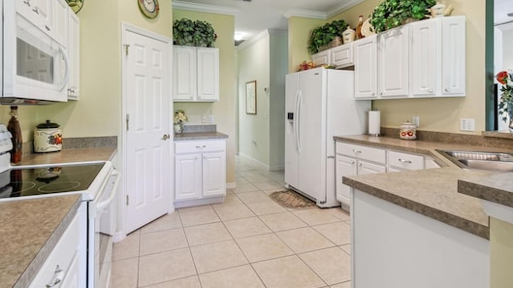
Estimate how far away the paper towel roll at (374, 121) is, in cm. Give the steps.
Edges: (374, 109), (374, 136)
Physical size ≈ 32.7 cm
Size in pixels = 136 - 109 = 27 px
Focal length ≈ 270 px
Depth = focal length · physical size / size in pixels = 270 · 32.7 / 27 = 327.0 cm
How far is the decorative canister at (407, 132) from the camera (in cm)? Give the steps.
Edges: (408, 121), (408, 140)
Physical size ≈ 20.3 cm
Size in pixels = 140 - 121 = 19 px
Depth = focal length · physical size / size in pixels = 270 · 20.3 / 19 = 288.5 cm
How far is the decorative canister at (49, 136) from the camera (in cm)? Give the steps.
Edges: (47, 119), (47, 153)
Physical size ≈ 27.1 cm
Size in pixels = 153 - 119 = 34 px
Depth = focal length · physical size / size in pixels = 270 · 27.1 / 34 = 215.2 cm
